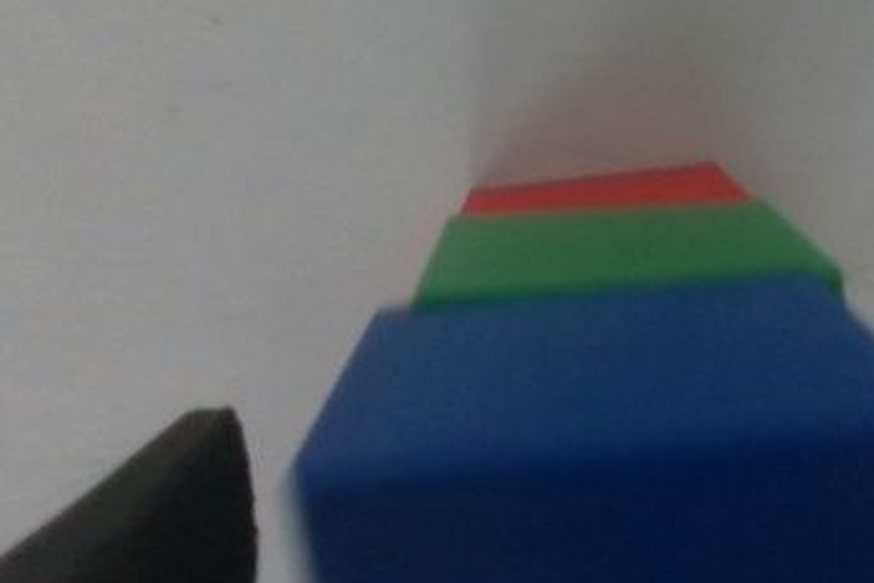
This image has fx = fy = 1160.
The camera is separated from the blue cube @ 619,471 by 12 cm.
